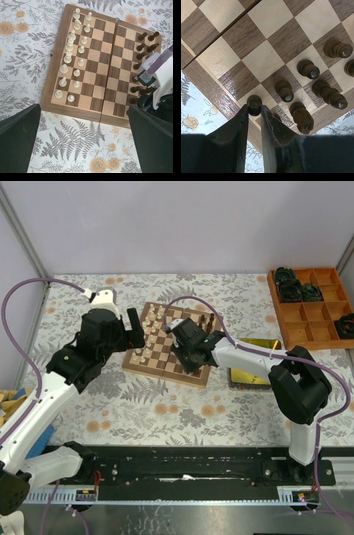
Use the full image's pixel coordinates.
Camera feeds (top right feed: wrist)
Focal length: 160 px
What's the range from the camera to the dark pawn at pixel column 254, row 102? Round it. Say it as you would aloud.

fifteen centimetres

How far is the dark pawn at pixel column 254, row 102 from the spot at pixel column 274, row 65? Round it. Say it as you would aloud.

four centimetres

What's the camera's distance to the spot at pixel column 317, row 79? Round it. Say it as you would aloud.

sixteen centimetres

